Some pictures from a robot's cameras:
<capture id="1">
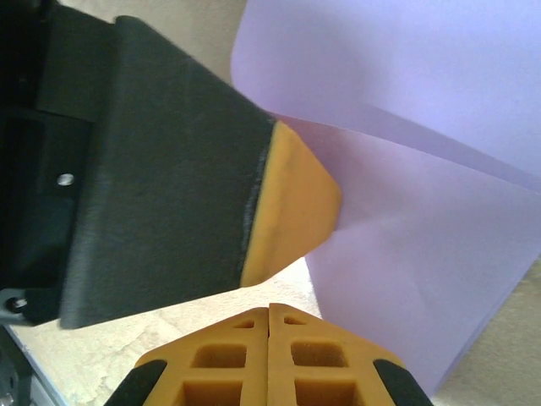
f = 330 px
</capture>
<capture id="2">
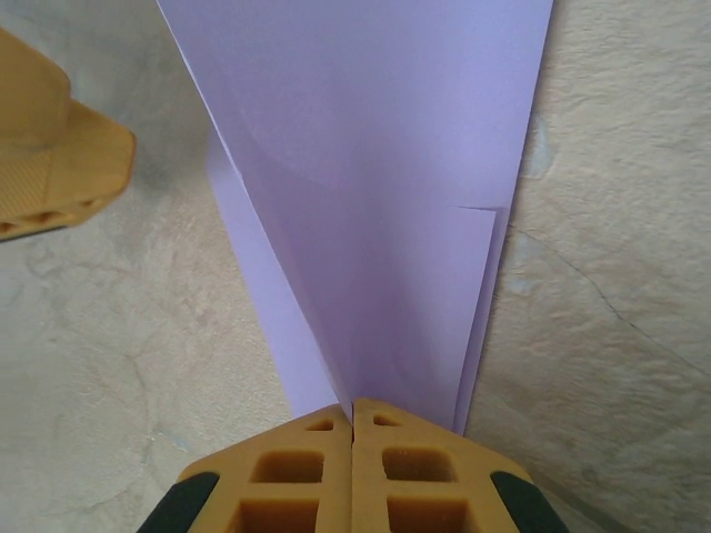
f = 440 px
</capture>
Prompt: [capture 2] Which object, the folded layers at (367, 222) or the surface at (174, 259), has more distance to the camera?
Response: surface at (174, 259)

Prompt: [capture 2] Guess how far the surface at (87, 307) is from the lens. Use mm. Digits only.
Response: 187

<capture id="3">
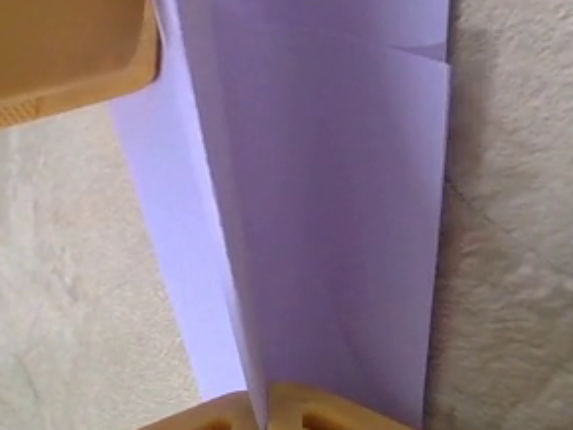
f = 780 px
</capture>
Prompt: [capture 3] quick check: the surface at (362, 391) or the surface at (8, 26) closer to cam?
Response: surface at (8, 26)

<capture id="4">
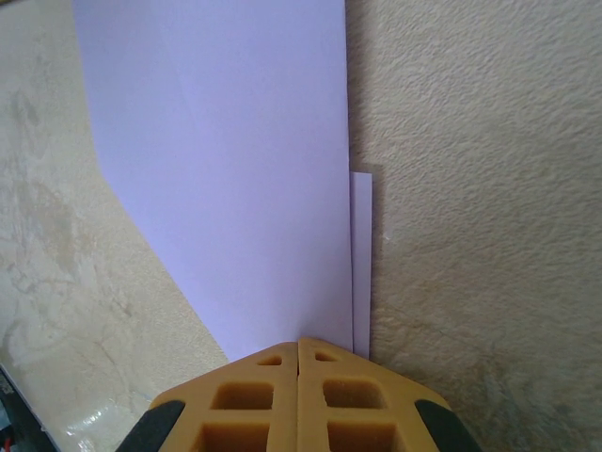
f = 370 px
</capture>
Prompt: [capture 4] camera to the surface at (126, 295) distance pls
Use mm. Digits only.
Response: 150

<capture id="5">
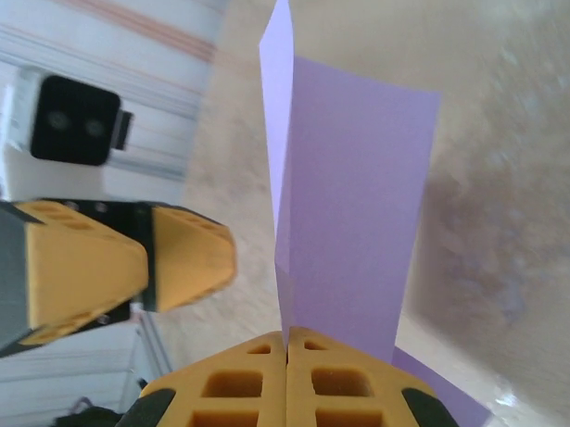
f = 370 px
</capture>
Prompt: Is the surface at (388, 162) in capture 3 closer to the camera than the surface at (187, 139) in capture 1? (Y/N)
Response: N

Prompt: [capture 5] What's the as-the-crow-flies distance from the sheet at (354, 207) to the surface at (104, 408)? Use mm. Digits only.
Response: 450

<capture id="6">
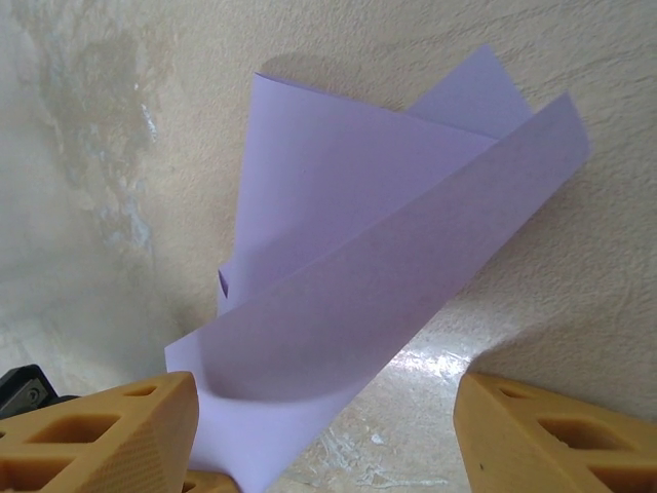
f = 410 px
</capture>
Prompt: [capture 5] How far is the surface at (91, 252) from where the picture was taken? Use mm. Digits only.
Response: 125

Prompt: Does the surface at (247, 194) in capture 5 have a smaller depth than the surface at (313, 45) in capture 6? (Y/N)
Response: N

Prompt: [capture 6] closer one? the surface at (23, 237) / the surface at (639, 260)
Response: surface at (639, 260)

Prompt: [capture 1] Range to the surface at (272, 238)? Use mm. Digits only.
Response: 70

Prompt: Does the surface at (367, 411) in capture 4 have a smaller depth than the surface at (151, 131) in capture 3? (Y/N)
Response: Y

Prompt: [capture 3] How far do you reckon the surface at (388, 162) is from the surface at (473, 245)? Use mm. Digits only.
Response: 12

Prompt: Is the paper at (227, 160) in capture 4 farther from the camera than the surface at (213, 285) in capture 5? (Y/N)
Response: N

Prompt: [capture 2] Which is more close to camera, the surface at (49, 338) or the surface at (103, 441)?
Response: surface at (103, 441)

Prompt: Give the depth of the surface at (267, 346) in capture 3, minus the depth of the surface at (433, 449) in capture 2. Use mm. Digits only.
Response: 24

